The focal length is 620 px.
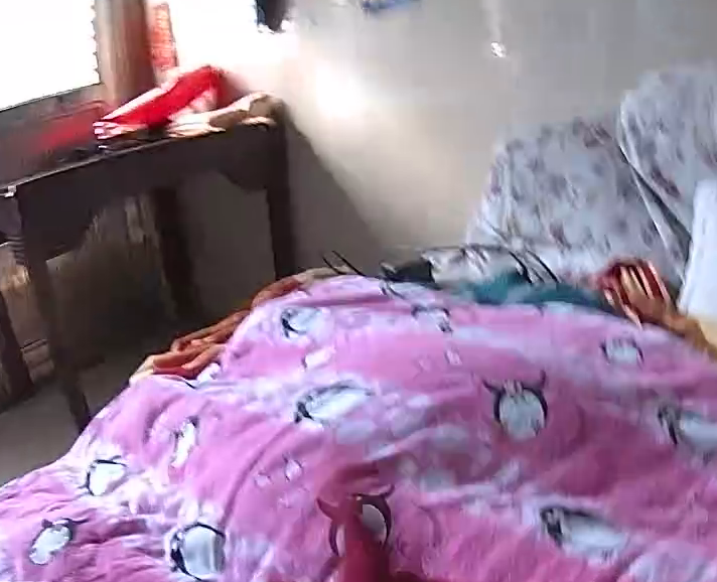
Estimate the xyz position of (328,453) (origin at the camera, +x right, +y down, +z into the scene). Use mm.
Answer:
(-18, 94, 350)

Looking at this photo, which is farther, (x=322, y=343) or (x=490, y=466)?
(x=322, y=343)

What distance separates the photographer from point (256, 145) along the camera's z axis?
6.020 feet

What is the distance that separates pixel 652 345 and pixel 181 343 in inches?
22.26

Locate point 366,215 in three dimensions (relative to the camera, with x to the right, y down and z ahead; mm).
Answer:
(19, -210, 1718)

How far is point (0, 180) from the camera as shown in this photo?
6.813ft

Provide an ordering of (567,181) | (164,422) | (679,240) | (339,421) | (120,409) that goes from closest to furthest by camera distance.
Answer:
(339,421) < (164,422) < (120,409) < (679,240) < (567,181)

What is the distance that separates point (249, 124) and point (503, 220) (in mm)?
1059

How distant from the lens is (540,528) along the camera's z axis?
27.7cm

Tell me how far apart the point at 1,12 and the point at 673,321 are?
8.104 feet

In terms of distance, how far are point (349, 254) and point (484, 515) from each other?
1.535 m

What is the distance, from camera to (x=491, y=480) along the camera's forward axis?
331mm

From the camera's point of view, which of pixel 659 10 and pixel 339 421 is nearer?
pixel 339 421

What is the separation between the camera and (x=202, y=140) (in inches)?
67.50

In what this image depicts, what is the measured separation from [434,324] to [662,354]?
18.6 cm

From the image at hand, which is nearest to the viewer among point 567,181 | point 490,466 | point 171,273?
point 490,466

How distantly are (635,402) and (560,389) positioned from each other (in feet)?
0.183

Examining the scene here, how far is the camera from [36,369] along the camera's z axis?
219.6cm

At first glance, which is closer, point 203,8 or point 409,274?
point 409,274

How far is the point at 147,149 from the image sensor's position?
5.240 feet

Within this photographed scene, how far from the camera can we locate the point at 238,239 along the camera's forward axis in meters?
2.134

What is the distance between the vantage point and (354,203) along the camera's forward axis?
1.737 metres

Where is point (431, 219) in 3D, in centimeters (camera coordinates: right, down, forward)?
(17.9, -18.4, 154.6)
